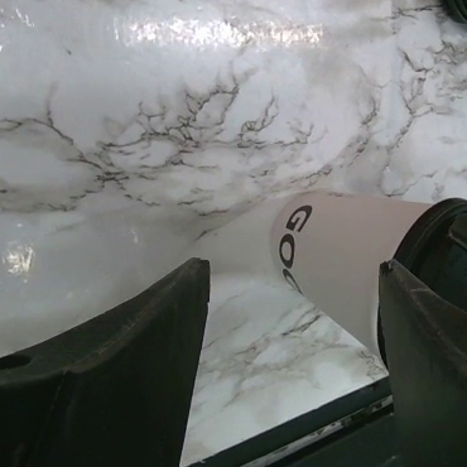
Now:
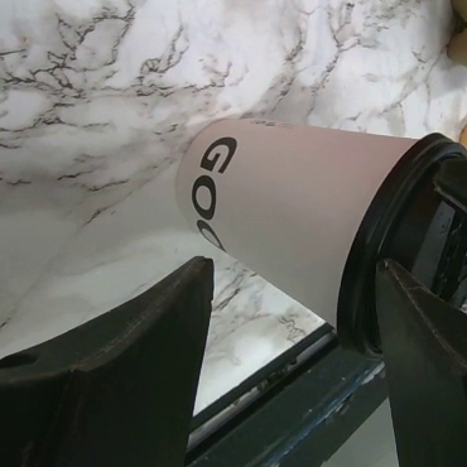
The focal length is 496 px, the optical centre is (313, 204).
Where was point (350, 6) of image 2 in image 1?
[421, 80]
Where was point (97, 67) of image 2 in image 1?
[210, 126]
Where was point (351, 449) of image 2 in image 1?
out of view
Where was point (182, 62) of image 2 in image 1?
[273, 124]
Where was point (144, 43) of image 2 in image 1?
[245, 110]
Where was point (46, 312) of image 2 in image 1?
hidden
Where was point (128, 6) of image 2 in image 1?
[234, 84]
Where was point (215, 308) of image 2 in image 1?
[296, 329]
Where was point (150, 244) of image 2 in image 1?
[243, 263]
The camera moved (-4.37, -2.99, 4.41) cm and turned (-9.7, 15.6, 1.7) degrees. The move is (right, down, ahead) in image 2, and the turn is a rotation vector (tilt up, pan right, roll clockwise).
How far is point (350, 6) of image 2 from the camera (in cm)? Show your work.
Same point in image 1: (421, 80)
Lens distortion: small
With the camera's turn undone = (421, 80) rotated by (9.7, -15.6, -1.7) degrees = (281, -12)
Disparity in x = 281 - 350 = -69 px
Pixels from centre = 281 - 313 = -32 px
Depth = (focal length × move right - pixels from centre × move ahead) / disparity = (496 × (-4.37) - (-32) × 4.41) / (-69) = (-2167.52 - (-141.12)) / (-69) = -2026.4 / (-69) = 29.4 cm
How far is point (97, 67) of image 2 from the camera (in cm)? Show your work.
Same point in image 1: (210, 126)
Lens distortion: small
With the camera's turn undone = (210, 126) rotated by (9.7, -15.6, -1.7) degrees = (44, 29)
Disparity in x = 44 - 97 = -53 px
Pixels from centre = 44 - 313 = -269 px
Depth = (focal length × move right - pixels from centre × move ahead) / disparity = (496 × (-4.37) - (-269) × 4.41) / (-53) = (-2167.52 - (-1186.29)) / (-53) = -981.23 / (-53) = 18.5 cm
